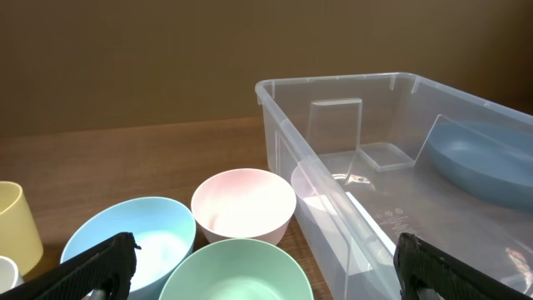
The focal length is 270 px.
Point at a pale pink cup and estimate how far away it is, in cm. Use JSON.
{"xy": [243, 204], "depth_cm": 35.7}
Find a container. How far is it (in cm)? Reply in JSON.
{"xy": [400, 154], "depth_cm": 48.2}
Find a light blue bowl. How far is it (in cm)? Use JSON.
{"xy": [154, 217], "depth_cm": 31.3}
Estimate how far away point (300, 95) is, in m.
0.426
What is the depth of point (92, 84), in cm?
52.1
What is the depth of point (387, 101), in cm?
46.6
